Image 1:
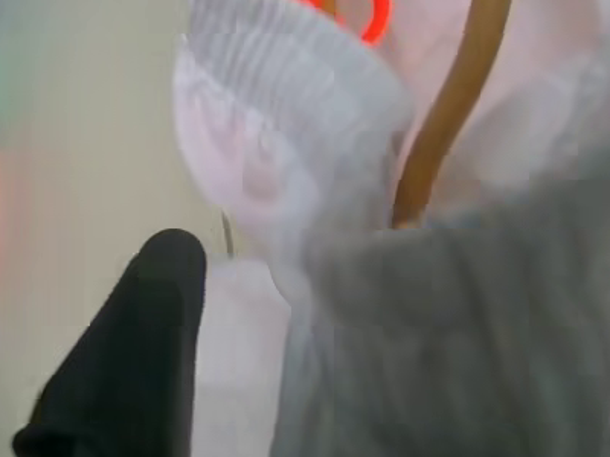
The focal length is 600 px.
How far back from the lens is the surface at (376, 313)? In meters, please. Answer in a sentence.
The camera's distance to the surface at (376, 313) comes out to 0.073 m.
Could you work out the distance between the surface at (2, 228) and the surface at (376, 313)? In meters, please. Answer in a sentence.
The segment joining the surface at (2, 228) and the surface at (376, 313) has a length of 0.409 m.
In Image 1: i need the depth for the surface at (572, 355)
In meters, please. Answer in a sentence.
The distance between the lens and the surface at (572, 355) is 0.073 m.
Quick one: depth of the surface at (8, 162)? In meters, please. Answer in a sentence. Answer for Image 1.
The depth of the surface at (8, 162) is 0.427 m.
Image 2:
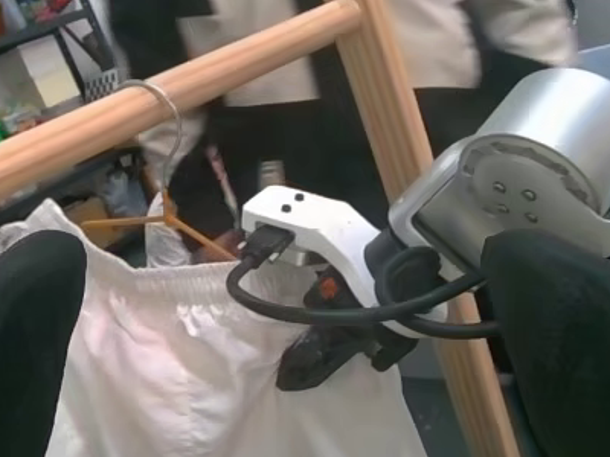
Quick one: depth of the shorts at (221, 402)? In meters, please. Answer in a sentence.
Relative to the camera, the shorts at (221, 402) sit at a depth of 0.384 m.
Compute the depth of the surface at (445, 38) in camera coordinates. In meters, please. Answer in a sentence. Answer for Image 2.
Along the camera's viewing axis, the surface at (445, 38) is 0.710 m out.
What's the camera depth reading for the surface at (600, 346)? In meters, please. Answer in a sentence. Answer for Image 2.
In camera coordinates, the surface at (600, 346) has a depth of 0.078 m.
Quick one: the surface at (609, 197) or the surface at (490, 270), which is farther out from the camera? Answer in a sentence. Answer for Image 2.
Of the surface at (490, 270) and the surface at (609, 197), the more remote from the camera is the surface at (609, 197).
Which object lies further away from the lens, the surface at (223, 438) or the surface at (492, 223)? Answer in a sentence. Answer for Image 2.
Of the surface at (223, 438) and the surface at (492, 223), the more distant from the viewpoint is the surface at (223, 438).
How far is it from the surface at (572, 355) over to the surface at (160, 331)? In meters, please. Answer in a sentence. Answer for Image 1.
The distance of the surface at (572, 355) from the surface at (160, 331) is about 0.048 m.
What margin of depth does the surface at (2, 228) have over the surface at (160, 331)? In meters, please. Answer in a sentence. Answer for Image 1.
Compared with the surface at (160, 331), the surface at (2, 228) is farther from the lens by 0.341 m.
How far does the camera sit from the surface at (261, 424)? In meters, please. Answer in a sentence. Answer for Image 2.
The distance from the camera to the surface at (261, 424) is 0.399 m.
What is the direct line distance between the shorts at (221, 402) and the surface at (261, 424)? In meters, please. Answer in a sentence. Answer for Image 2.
From the shorts at (221, 402) to the surface at (261, 424) it is 0.033 m.
